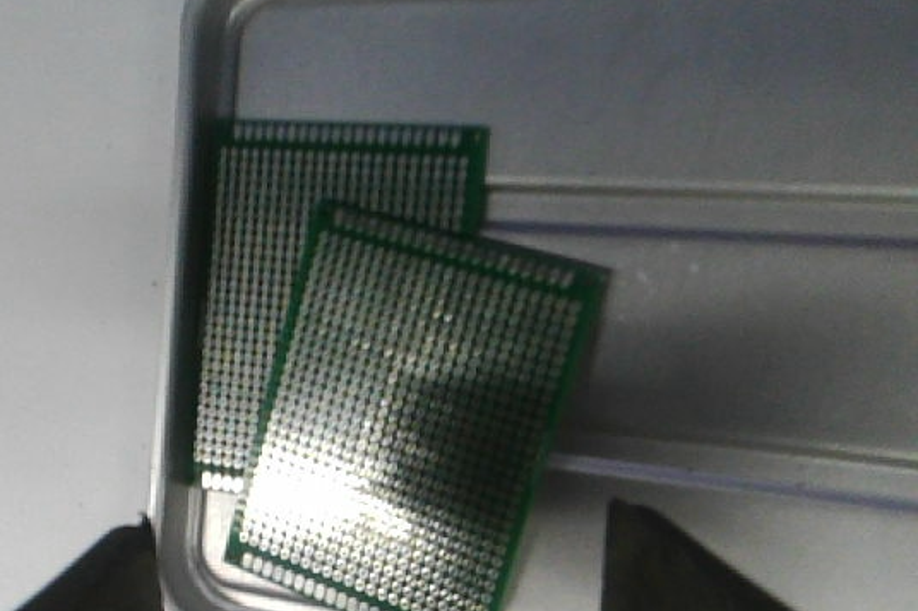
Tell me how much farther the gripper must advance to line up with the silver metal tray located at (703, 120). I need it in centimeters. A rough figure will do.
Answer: 7 cm.
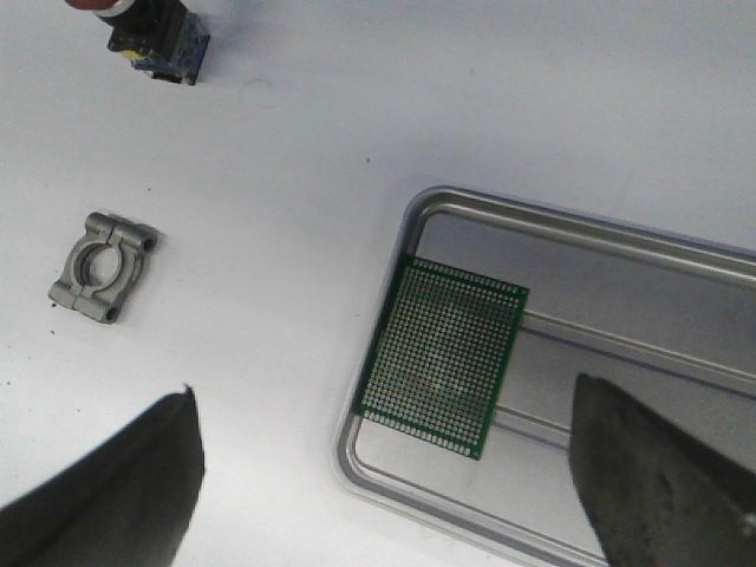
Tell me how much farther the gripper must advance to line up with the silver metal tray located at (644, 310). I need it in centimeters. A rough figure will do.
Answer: 14 cm.
